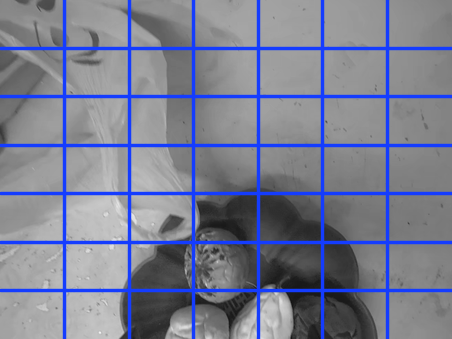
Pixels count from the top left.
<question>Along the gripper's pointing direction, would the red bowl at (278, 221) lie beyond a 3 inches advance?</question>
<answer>yes</answer>
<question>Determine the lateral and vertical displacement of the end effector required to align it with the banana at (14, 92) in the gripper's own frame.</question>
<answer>10.6 inches left, 2.9 inches up</answer>
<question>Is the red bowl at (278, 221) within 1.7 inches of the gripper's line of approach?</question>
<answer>no</answer>
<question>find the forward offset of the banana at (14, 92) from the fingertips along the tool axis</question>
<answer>11.0 inches</answer>
